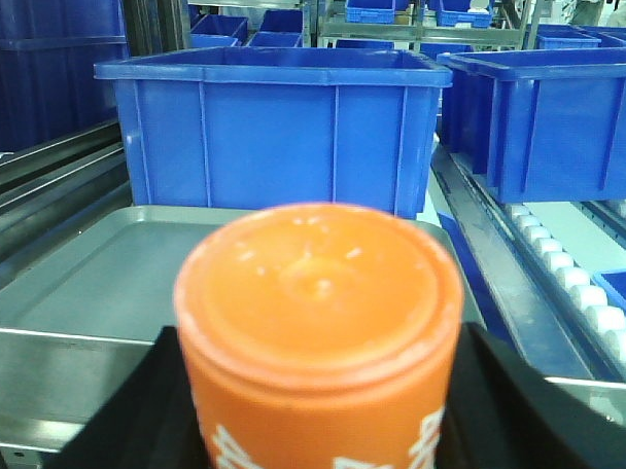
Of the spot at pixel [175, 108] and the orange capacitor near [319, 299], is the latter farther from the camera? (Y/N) N
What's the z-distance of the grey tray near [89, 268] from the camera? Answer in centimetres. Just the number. 46.4
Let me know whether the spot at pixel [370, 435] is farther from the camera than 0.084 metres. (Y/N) N
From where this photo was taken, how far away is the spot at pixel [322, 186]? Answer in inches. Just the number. 21.7
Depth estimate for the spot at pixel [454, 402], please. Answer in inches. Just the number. 3.5
